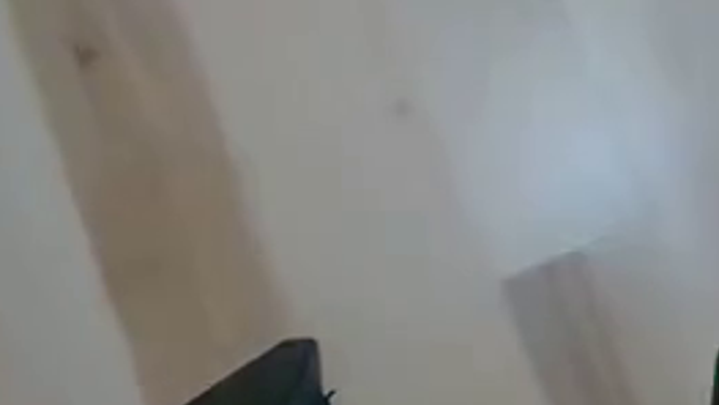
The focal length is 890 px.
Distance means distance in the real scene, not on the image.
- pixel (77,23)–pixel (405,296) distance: 4.3 in.
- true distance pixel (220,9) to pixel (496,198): 3.4 in.
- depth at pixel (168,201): 8.8 in.
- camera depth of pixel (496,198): 8.7 in.
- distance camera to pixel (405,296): 8.6 in.
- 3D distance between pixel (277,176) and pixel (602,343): 3.6 in.
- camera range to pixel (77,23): 9.2 in.
